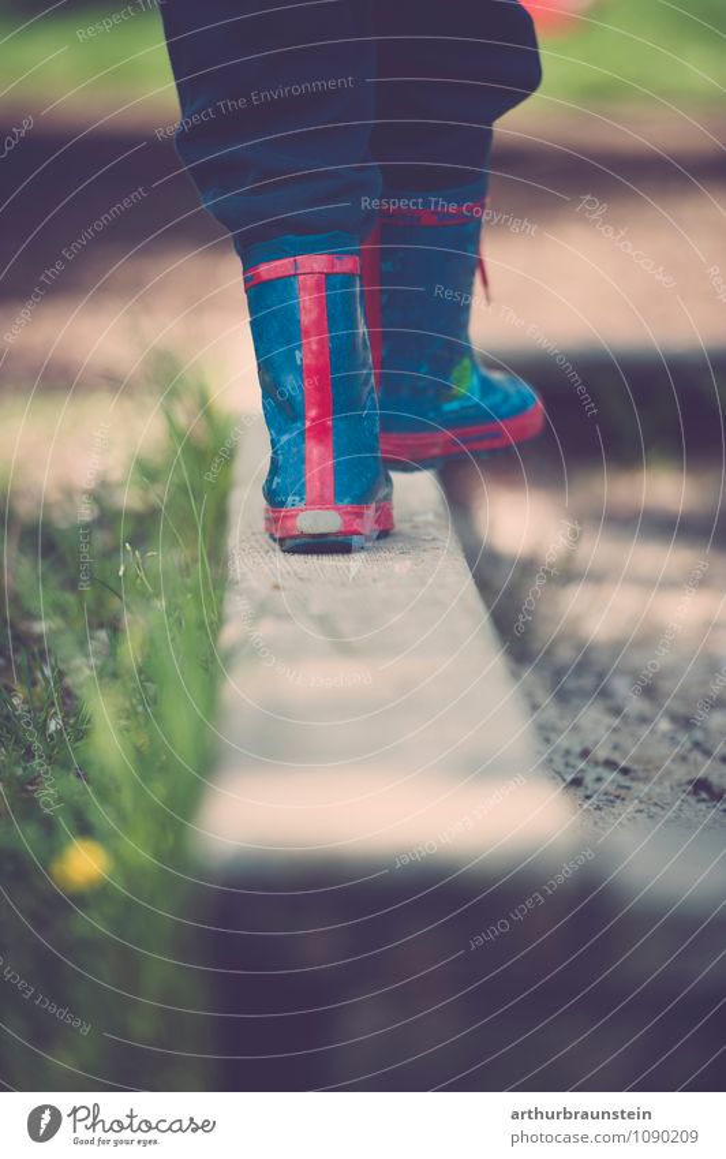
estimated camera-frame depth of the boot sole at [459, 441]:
141.9 cm
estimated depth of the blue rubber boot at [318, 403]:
122.8 cm
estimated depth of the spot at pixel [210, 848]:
106.7 cm
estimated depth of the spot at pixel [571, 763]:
120.3 cm
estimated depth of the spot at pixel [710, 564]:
139.1 cm
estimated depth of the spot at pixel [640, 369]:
160.1 cm
